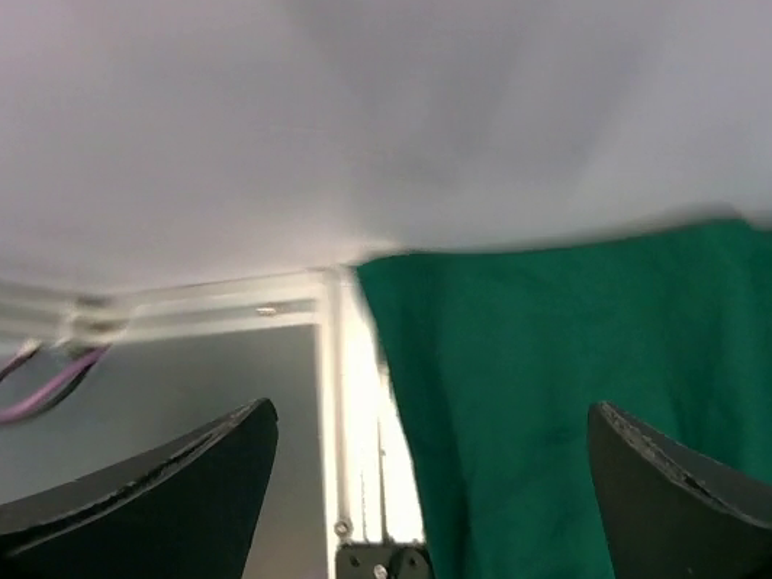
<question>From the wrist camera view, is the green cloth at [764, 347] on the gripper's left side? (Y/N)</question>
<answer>N</answer>
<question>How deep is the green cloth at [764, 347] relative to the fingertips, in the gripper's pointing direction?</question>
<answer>Roughly 13.4 cm ahead of the tips.</answer>
